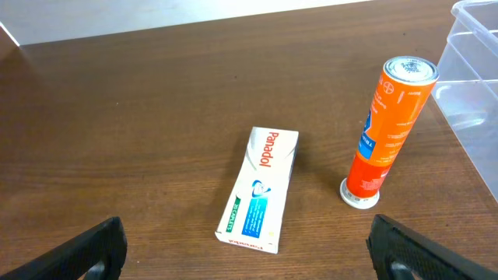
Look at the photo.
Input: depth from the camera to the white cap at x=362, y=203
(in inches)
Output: 8.9 inches
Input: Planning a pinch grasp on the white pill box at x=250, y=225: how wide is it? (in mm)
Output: 46 millimetres
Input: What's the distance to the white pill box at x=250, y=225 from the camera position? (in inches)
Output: 8.0 inches
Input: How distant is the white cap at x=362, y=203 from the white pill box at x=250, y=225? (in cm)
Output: 10.4 centimetres
